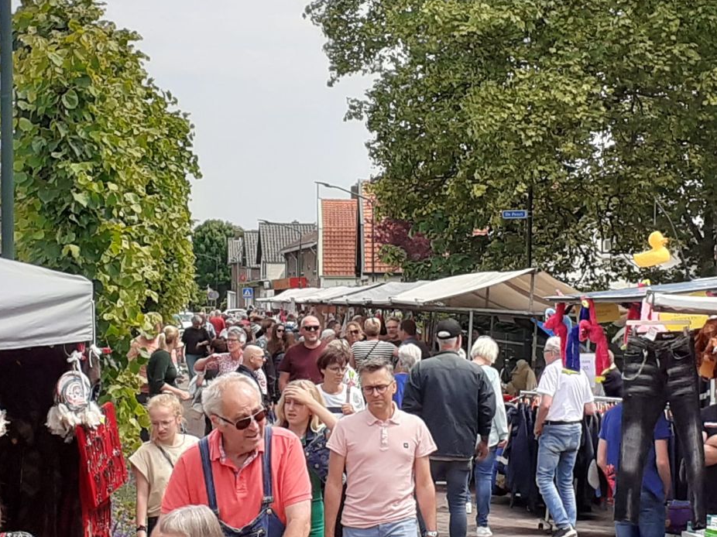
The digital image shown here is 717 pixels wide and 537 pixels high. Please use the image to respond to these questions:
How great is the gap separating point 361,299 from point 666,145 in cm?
664

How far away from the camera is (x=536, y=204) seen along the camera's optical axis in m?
28.7

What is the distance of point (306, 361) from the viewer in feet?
47.7

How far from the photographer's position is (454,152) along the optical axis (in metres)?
27.2

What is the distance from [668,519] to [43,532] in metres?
3.64

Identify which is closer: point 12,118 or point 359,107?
point 12,118

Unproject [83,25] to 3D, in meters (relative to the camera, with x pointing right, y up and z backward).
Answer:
(-2.38, 2.11, -11.80)

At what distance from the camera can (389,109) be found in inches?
1166

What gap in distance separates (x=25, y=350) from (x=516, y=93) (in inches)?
668

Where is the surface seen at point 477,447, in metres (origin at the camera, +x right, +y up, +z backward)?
(1.02, -1.54, -11.81)

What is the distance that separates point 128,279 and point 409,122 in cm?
1790

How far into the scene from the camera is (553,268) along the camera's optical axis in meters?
29.5

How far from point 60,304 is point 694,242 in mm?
23859

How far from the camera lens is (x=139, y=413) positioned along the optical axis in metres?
11.4

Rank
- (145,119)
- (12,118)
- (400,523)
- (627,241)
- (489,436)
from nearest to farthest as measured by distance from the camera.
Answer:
(400,523) → (12,118) → (489,436) → (145,119) → (627,241)

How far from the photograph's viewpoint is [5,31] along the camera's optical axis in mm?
9262

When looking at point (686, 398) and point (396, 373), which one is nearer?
point (686, 398)

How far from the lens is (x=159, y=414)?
24.7ft

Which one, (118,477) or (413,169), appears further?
(413,169)

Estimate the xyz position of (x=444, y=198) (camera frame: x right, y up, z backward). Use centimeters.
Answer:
(182, 149, -2928)

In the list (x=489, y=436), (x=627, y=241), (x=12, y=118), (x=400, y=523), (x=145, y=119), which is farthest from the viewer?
(x=627, y=241)

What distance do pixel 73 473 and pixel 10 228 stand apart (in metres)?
2.25

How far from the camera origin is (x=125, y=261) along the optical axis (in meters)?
10.5
